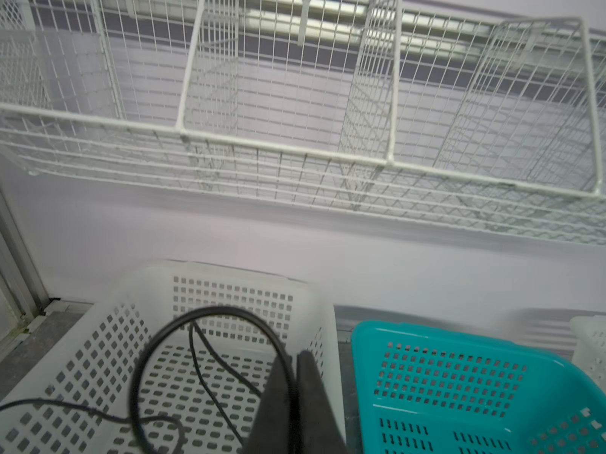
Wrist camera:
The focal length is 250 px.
depth at the spot at (532,434) (centimetres) = 31.8
the spot at (381,330) camera depth (centimetres) = 30.2
camera depth of the spot at (376,238) (centimetres) = 36.7
camera range to the spot at (384,356) (centimetres) = 31.4
lens-to-spot at (471,392) distance (centimetres) = 32.7
sensor-to-spot at (369,434) distance (centimetres) = 21.2
estimated depth of the spot at (57,361) (centimetres) = 21.7
the spot at (57,361) / the spot at (376,238) distance (centimetres) = 36.9
